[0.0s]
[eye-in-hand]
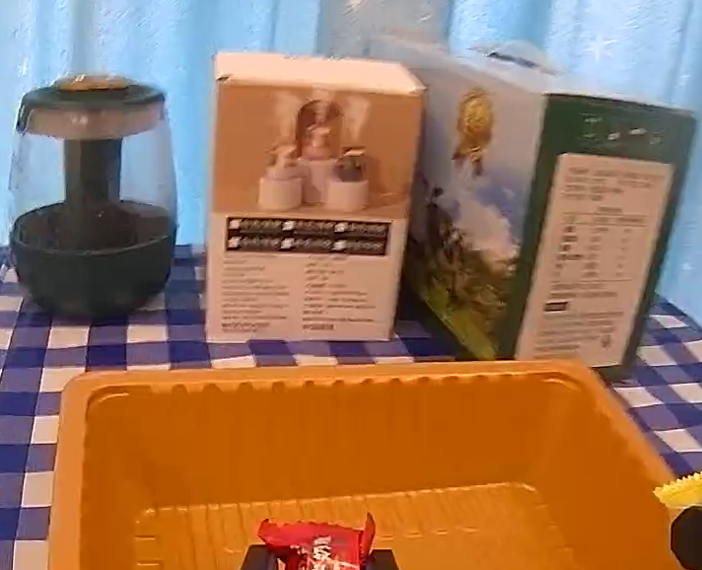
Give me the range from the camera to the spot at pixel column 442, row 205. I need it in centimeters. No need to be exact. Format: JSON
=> {"value_cm": 52}
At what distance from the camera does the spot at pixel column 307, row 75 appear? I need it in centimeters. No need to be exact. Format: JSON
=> {"value_cm": 47}
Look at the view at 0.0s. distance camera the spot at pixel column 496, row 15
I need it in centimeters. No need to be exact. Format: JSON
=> {"value_cm": 76}
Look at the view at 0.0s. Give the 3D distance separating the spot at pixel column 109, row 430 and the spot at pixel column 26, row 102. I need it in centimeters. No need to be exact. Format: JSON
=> {"value_cm": 27}
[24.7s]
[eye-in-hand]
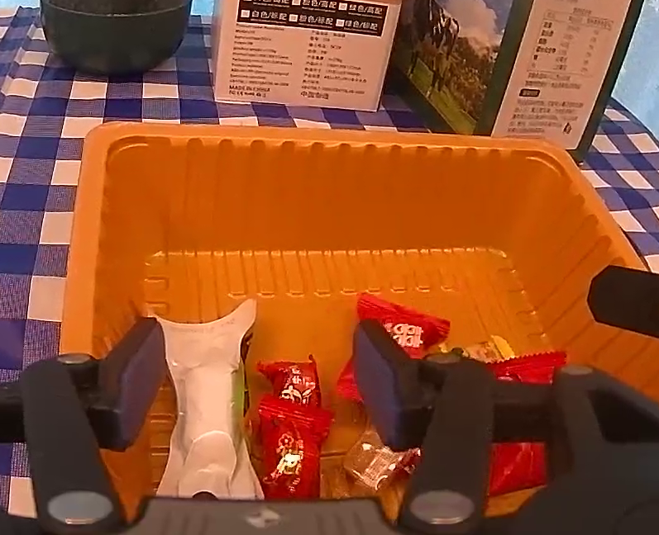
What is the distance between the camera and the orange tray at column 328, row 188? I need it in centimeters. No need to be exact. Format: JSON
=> {"value_cm": 33}
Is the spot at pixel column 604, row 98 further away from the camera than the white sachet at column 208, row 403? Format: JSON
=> {"value": true}
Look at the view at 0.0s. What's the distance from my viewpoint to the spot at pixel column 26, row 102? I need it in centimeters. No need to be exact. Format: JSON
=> {"value_cm": 46}
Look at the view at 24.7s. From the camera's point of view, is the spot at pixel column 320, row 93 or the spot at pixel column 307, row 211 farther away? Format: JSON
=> {"value": "spot at pixel column 320, row 93"}
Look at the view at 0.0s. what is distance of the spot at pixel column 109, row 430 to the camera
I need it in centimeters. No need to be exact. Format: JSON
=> {"value_cm": 32}
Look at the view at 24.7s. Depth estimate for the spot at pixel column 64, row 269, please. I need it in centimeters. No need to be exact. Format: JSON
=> {"value_cm": 30}
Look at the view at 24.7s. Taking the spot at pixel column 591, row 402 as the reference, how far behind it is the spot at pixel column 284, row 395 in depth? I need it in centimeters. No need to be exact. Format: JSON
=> {"value_cm": 17}
